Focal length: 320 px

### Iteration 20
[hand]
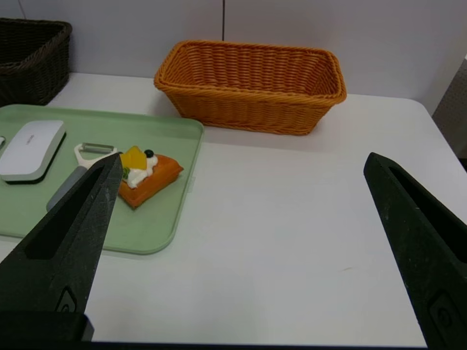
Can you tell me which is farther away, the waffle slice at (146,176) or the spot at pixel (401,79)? Looking at the waffle slice at (146,176) and the spot at pixel (401,79), the one further back is the spot at pixel (401,79).
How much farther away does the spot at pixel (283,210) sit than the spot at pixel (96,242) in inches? Relative to the spot at pixel (96,242), the spot at pixel (283,210) is further back by 12.6in.

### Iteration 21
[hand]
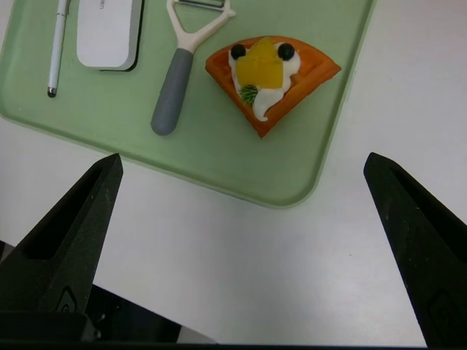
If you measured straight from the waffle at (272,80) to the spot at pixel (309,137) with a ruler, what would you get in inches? Measured point to point, the waffle at (272,80) and the spot at pixel (309,137) are 2.7in apart.
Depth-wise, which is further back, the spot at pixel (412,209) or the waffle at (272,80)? Comparing the spot at pixel (412,209) with the waffle at (272,80), the object at greater depth is the waffle at (272,80).
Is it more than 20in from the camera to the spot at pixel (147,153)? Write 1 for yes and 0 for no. 0

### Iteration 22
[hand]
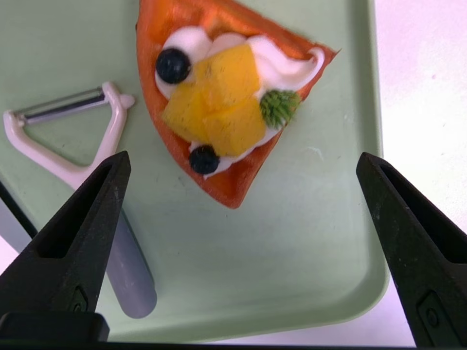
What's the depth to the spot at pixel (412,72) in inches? The distance from the camera to the spot at pixel (412,72) is 6.5in.
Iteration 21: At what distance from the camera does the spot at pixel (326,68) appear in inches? The depth of the spot at pixel (326,68) is 10.3in.
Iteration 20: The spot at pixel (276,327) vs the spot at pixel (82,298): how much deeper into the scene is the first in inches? The distance from the camera to the spot at pixel (276,327) minus the distance to the spot at pixel (82,298) comes out to 8.7in.

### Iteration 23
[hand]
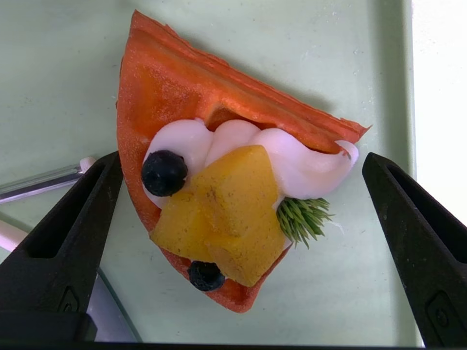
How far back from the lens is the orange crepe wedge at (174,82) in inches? From the look of it, the orange crepe wedge at (174,82) is 3.7in from the camera.
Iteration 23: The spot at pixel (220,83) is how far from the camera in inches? Relative to the camera, the spot at pixel (220,83) sits at a depth of 3.8in.
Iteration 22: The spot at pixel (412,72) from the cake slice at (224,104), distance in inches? The vector from the spot at pixel (412,72) to the cake slice at (224,104) has a length of 4.4in.
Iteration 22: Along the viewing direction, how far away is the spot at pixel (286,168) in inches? From the look of it, the spot at pixel (286,168) is 7.2in from the camera.
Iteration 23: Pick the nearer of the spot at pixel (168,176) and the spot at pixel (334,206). Weighing the spot at pixel (168,176) against the spot at pixel (334,206) for camera distance, the nearer is the spot at pixel (168,176).
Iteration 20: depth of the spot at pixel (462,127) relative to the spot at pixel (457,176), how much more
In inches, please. Seen from the camera, the spot at pixel (462,127) lies further off than the spot at pixel (457,176) by about 18.5in.
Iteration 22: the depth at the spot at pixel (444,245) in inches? The range from the camera to the spot at pixel (444,245) is 3.3in.
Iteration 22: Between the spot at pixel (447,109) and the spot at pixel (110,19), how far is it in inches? The distance separating the spot at pixel (110,19) and the spot at pixel (447,109) is roughly 7.1in.
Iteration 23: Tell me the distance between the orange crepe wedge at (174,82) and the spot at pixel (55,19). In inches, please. The direct distance between the orange crepe wedge at (174,82) and the spot at pixel (55,19) works out to 2.5in.
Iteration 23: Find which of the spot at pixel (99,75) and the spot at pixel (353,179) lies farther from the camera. When the spot at pixel (99,75) and the spot at pixel (353,179) are compared by camera distance, the farther is the spot at pixel (353,179).
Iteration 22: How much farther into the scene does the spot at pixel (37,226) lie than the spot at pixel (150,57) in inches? Depth-wise, the spot at pixel (37,226) exceeds the spot at pixel (150,57) by 2.6in.
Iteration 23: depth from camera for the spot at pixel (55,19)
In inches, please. The z-distance from the camera to the spot at pixel (55,19) is 4.5in.
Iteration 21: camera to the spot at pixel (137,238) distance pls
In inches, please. Seen from the camera, the spot at pixel (137,238) lies at a depth of 12.8in.
